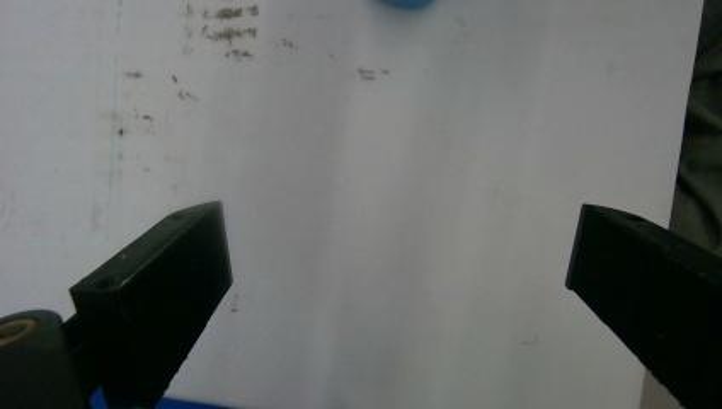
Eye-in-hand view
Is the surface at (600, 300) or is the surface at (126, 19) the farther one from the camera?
The surface at (126, 19) is further away.
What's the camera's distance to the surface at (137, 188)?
Around 0.201 meters.
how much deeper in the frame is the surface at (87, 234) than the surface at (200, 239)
That's about 0.120 meters.
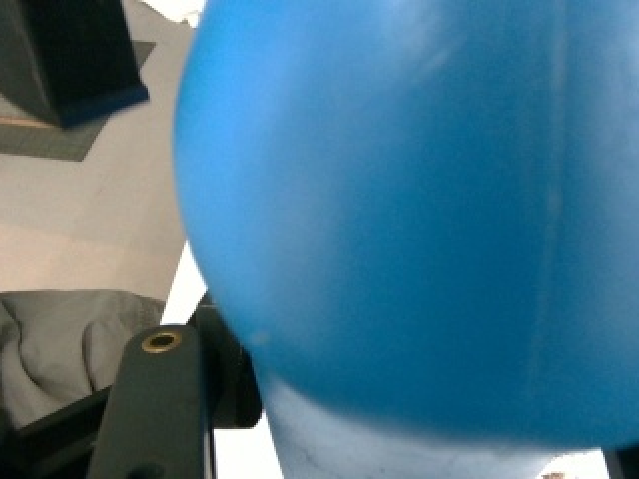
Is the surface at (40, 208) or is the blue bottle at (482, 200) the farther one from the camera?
The surface at (40, 208) is further away.
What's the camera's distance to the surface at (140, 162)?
Around 1.315 meters.
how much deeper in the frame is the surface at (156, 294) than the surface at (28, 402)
That's about 0.744 meters.
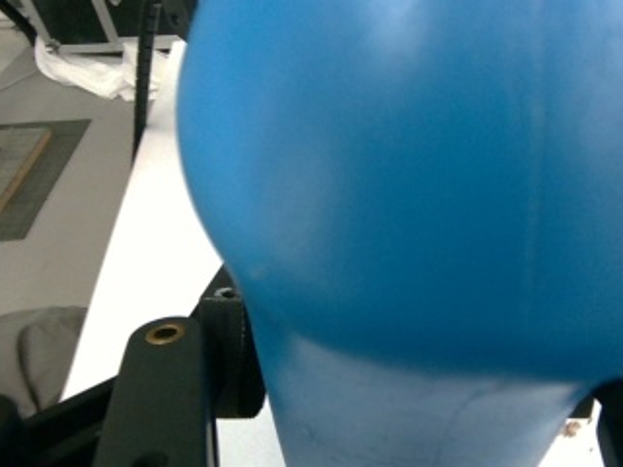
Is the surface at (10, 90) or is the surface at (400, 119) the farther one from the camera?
The surface at (10, 90) is further away.
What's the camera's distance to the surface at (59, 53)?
Around 1.921 meters.
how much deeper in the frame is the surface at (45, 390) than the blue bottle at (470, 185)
That's about 0.279 meters.
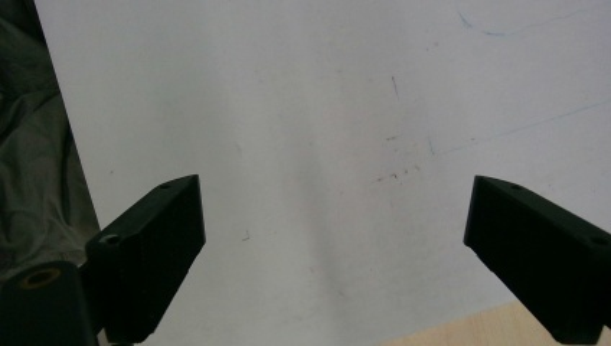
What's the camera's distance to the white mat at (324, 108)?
Around 0.232 meters.
